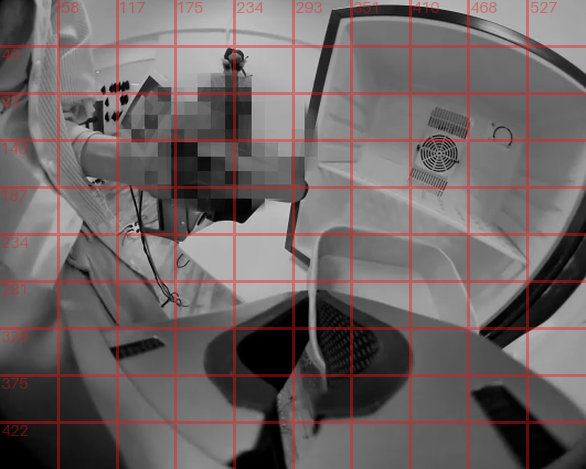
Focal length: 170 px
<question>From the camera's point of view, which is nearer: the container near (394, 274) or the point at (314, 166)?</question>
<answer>container near (394, 274)</answer>
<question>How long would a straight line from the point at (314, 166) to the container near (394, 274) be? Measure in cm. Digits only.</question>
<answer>20</answer>
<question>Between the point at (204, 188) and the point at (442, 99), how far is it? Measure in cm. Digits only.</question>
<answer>46</answer>
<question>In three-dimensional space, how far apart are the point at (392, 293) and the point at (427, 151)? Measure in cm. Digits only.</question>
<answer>32</answer>
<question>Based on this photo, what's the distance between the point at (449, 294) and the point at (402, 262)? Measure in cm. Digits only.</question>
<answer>7</answer>
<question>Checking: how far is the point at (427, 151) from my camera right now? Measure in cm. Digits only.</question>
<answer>26</answer>
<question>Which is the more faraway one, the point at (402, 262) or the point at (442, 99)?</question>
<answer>point at (442, 99)</answer>
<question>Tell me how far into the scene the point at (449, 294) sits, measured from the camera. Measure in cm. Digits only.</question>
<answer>13</answer>
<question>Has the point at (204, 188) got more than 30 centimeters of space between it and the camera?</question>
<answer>no</answer>
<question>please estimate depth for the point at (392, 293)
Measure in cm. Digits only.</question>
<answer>15</answer>
